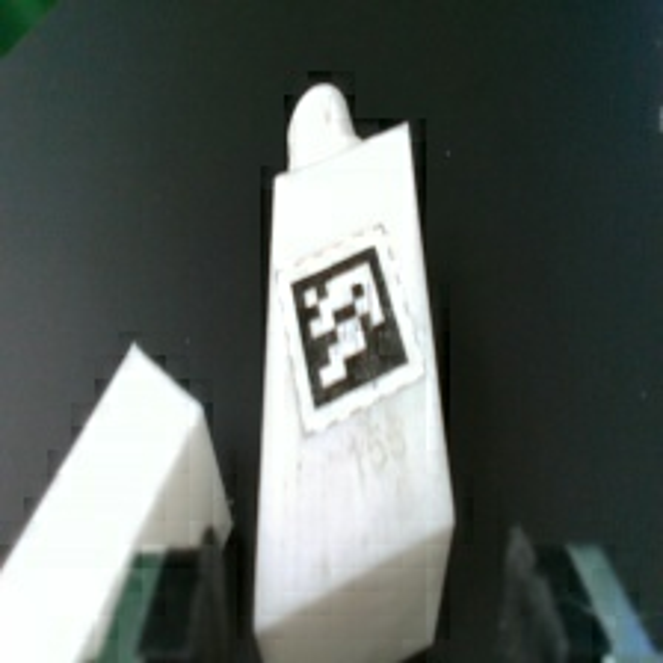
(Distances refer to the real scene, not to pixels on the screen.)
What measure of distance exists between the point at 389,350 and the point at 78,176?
13.4cm

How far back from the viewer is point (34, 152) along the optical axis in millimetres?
177

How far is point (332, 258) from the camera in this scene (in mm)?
103

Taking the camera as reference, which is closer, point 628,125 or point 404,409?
point 404,409

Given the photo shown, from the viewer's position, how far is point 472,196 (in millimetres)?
158

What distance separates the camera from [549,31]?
7.54 inches

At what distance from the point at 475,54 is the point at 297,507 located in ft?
0.48

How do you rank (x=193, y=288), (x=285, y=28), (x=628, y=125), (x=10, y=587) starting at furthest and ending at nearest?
1. (x=285, y=28)
2. (x=628, y=125)
3. (x=193, y=288)
4. (x=10, y=587)

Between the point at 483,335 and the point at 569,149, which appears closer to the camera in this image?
the point at 483,335

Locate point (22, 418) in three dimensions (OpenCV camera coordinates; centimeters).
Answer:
(-8.9, 1.5, 13.3)

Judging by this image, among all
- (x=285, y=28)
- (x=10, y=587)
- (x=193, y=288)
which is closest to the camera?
(x=10, y=587)

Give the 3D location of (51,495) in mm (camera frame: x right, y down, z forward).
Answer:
(-54, 18, 89)

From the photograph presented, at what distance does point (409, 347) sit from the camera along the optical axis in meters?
0.09

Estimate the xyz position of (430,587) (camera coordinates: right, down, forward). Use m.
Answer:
(0.018, 0.028, 0.090)

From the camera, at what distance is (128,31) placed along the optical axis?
20.5 centimetres

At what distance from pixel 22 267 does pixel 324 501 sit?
0.422 feet

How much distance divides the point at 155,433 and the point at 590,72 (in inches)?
6.83

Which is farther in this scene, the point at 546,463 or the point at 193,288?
the point at 193,288

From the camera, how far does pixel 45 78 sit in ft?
0.64

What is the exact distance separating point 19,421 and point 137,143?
0.07m

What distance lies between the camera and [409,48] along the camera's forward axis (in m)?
0.19

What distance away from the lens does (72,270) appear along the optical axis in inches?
6.05

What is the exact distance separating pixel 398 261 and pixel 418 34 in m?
0.11
